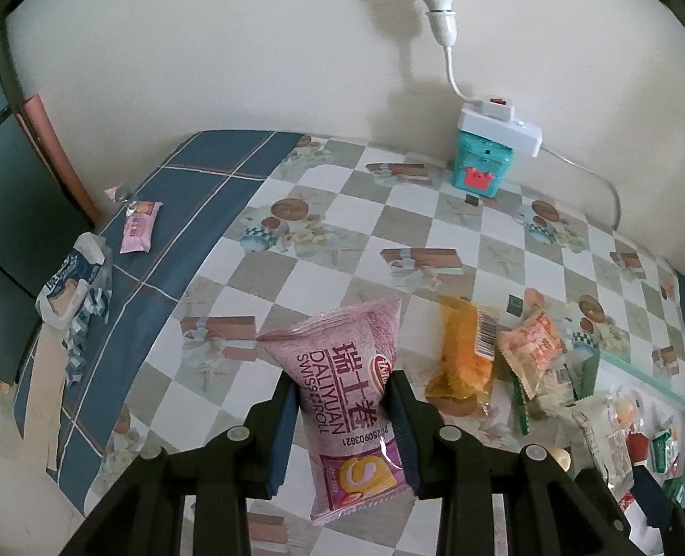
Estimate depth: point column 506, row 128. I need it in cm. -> 30.5 centimetres
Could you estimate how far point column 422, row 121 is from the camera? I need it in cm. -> 41.1 centimetres
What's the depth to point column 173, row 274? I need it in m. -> 0.335 metres
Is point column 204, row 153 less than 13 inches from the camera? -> no
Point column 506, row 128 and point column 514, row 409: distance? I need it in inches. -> 13.2 inches
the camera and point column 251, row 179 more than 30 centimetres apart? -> yes
